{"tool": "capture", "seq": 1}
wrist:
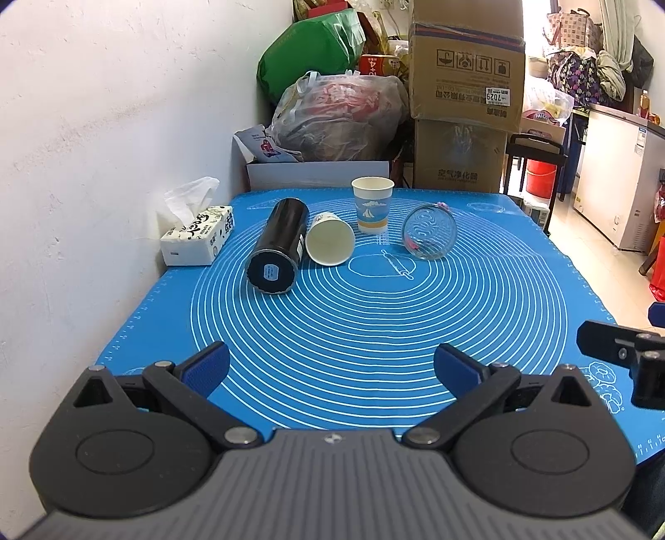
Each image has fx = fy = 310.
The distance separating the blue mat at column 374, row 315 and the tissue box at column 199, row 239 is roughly 0.28 m.
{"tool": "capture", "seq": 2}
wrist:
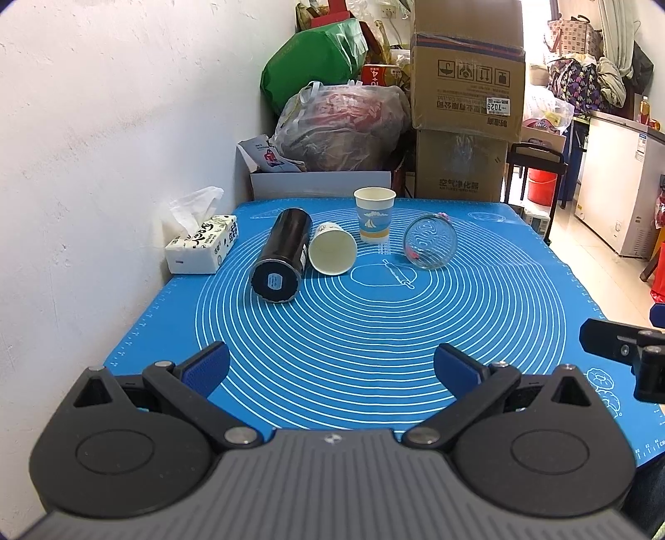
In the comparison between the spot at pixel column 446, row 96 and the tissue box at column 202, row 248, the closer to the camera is the tissue box at column 202, row 248.
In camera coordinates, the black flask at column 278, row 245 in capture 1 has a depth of 0.38 m.
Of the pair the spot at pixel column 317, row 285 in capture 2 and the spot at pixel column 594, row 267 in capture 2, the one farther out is the spot at pixel column 594, row 267 in capture 2.
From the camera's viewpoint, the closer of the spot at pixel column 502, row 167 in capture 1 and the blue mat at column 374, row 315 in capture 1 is the blue mat at column 374, row 315 in capture 1.
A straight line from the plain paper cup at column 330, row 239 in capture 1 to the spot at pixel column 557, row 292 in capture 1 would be 0.35 m long.
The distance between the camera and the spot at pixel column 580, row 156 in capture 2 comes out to 1.76 m.
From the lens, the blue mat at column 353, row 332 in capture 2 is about 0.35 m away.
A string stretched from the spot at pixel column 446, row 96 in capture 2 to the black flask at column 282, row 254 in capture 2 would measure 0.51 m.
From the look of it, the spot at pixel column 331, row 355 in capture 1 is 0.31 m from the camera.
